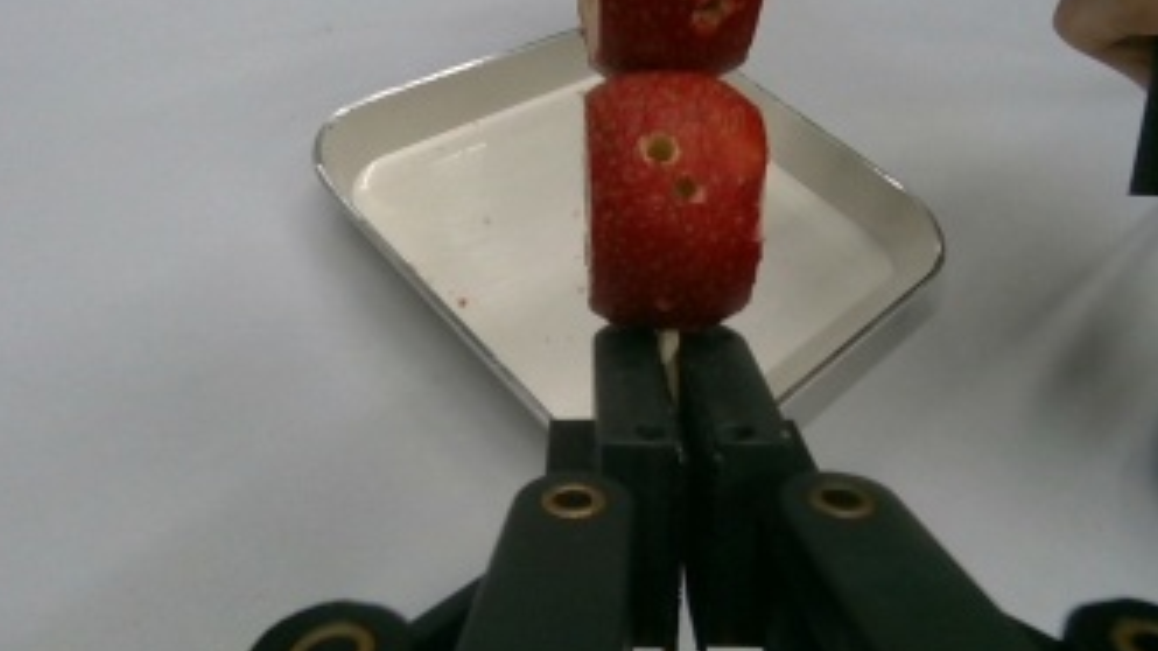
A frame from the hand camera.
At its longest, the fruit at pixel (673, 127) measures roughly 1.2 inches.
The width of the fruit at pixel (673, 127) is 0.8 inches.
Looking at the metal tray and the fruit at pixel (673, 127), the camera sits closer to the fruit.
